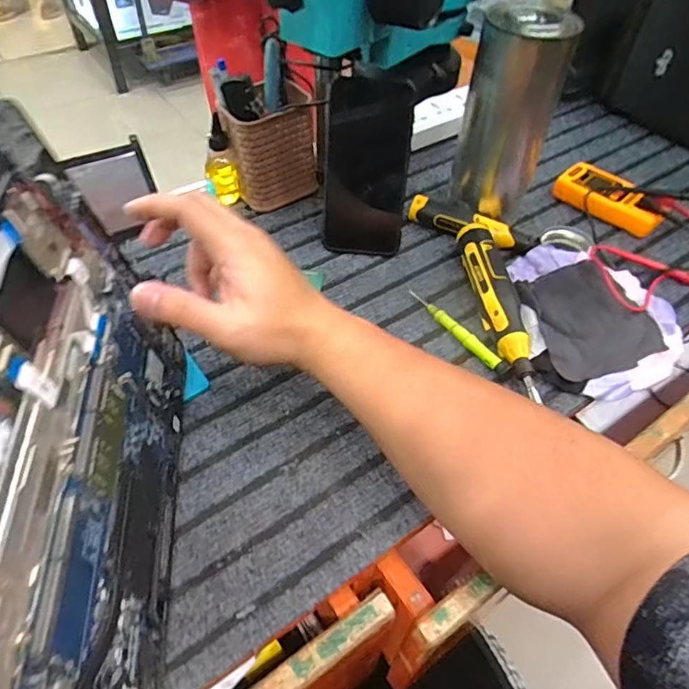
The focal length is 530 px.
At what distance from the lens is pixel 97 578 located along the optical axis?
268mm

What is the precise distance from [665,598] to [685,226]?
0.454 meters

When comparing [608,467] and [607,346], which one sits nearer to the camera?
[608,467]

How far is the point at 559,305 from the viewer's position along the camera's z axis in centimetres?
49.5

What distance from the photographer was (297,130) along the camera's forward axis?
55.2 cm

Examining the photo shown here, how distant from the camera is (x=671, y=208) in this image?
586mm

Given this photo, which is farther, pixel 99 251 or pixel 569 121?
pixel 569 121

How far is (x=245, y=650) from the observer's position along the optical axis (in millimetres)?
321

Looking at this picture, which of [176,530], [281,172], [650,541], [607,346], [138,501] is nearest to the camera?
[650,541]

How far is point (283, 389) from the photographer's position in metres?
0.444

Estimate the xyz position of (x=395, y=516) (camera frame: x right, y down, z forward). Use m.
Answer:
(0.036, 0.122, 0.377)

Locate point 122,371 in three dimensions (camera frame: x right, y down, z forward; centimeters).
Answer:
(-14.3, 1.7, 34.1)

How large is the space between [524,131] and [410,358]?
0.314 metres

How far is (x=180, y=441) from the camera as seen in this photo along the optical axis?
407 mm

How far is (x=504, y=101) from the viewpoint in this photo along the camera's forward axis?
1.687ft

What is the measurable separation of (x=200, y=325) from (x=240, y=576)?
6.53 inches

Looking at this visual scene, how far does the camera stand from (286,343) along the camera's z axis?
1.180ft

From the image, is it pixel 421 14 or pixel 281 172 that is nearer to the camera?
pixel 421 14

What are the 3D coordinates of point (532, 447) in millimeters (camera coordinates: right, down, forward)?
(112, 61, 317)

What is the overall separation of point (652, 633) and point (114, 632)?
0.270 metres

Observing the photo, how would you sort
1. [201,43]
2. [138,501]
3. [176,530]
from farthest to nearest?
[201,43], [176,530], [138,501]

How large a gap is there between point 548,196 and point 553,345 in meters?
0.264
